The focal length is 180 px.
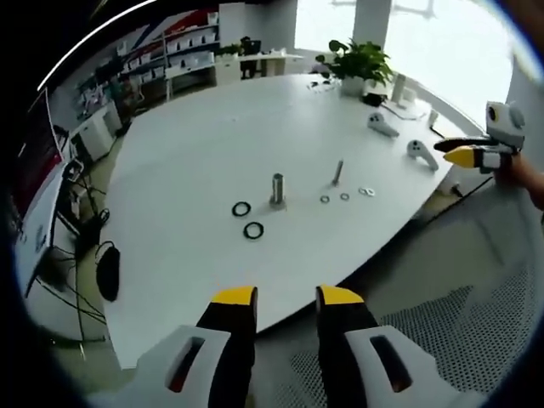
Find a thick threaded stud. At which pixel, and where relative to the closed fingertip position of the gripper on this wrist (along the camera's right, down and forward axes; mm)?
(277, 189), offset (-8, -81, 172)

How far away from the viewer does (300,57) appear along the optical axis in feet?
7.99

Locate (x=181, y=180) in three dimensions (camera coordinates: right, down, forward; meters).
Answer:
(-0.242, -0.064, 0.373)

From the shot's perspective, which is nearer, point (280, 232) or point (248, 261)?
point (248, 261)

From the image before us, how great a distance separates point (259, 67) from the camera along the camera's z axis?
10.424 ft

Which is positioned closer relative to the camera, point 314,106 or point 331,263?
point 331,263

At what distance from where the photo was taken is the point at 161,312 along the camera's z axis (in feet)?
0.66

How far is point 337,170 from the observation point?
1.122ft

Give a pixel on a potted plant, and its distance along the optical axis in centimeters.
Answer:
[357,64], 64.2 centimeters

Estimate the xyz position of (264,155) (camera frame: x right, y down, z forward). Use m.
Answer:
(-0.047, -0.126, 0.425)

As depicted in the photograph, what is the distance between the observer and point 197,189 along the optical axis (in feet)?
1.17

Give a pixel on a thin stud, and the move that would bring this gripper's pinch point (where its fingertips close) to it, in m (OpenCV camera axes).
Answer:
(338,172), offset (0.112, -0.120, 0.221)

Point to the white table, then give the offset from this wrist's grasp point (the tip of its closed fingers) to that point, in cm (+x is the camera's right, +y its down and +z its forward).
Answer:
(187, 161), offset (-25.2, -17.1, 29.1)

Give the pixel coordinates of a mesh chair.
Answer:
(442, 348)

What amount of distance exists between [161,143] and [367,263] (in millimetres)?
682

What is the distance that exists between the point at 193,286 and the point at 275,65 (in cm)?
372.1

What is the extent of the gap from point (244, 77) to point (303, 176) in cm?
407.3

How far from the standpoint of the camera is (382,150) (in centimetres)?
47.6

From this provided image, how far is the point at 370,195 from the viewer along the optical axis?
358mm

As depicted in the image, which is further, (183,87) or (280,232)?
(183,87)

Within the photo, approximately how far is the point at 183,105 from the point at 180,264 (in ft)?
2.73

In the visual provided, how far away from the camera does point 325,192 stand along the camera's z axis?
35.9cm
